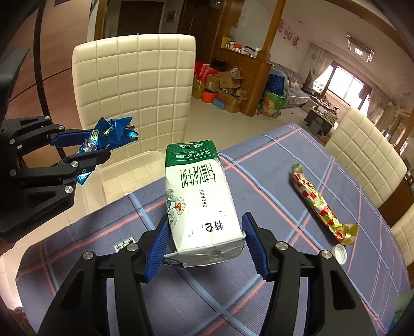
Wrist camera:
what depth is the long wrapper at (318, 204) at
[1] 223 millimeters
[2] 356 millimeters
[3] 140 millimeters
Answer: [1] 223 millimeters
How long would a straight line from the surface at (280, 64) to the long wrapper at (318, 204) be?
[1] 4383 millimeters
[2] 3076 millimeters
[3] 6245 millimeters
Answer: [1] 4383 millimeters
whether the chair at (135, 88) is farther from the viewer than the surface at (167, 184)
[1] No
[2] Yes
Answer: [2] Yes
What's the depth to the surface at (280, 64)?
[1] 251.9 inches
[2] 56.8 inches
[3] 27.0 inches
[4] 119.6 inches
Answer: [4] 119.6 inches
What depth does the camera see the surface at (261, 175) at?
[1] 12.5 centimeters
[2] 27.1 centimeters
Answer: [2] 27.1 centimeters
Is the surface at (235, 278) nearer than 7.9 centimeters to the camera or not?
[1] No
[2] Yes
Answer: [1] No
